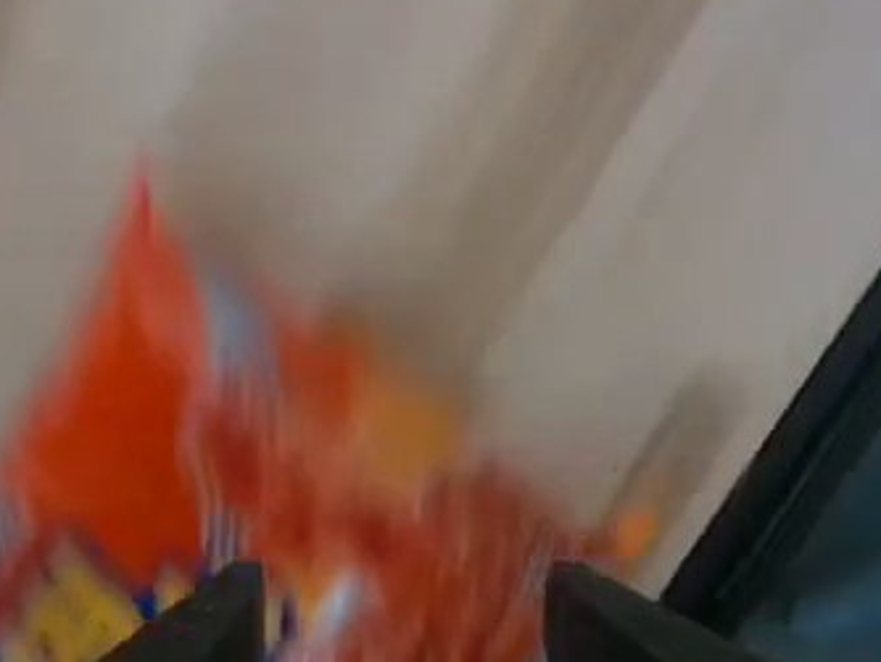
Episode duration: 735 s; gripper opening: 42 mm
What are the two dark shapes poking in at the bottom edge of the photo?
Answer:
gripper fingers
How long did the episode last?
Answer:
735 s
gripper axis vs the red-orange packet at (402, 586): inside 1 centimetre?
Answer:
no
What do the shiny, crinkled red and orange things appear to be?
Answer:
packets or wrappers
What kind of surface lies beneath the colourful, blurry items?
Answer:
a pale beige surface
